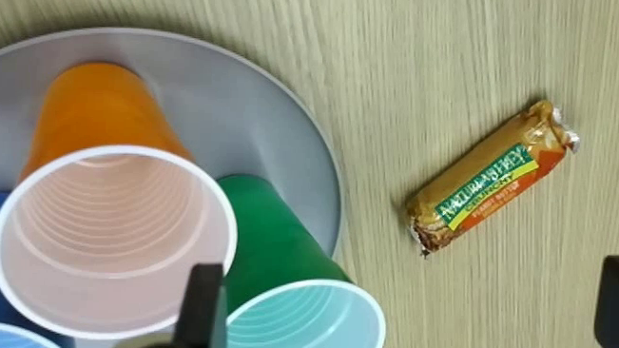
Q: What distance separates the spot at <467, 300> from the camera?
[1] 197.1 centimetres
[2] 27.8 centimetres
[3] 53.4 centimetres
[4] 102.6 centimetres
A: [3]
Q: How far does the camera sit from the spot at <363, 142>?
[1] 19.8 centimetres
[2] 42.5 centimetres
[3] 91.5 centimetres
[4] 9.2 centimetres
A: [2]
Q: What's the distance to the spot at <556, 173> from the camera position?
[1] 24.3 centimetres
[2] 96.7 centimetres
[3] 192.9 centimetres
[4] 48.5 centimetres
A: [4]
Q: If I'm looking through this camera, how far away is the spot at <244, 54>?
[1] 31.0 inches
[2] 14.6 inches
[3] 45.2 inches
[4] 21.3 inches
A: [2]
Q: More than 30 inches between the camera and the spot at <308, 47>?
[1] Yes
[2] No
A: [2]
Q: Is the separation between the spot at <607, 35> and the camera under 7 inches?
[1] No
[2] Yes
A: [1]
